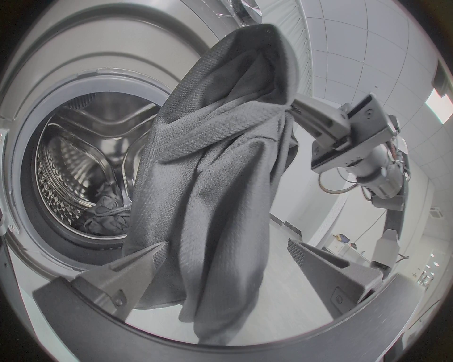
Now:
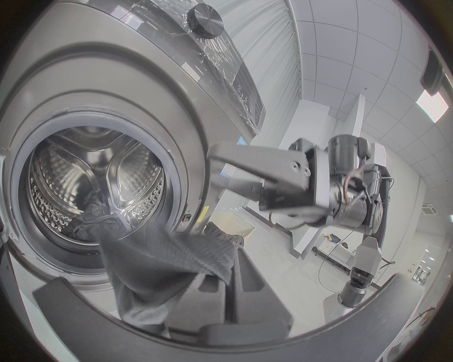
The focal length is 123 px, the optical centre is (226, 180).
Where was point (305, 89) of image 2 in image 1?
[315, 86]
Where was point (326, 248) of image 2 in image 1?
[335, 248]
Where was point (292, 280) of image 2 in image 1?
[302, 279]
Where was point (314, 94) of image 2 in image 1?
[324, 91]
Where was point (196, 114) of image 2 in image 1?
hidden
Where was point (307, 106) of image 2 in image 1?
hidden
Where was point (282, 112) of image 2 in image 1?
hidden
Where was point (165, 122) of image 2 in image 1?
hidden
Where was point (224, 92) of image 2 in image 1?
hidden
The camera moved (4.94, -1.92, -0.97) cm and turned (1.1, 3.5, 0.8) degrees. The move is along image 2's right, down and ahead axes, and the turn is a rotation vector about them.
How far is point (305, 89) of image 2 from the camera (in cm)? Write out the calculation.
Same point in image 1: (315, 86)
Lens distortion: too large to triangulate
Estimated depth ≈ 200.7 cm
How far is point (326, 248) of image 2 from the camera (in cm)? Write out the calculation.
Same point in image 1: (335, 248)
Lens distortion: too large to triangulate
Estimated depth ≈ 171.5 cm
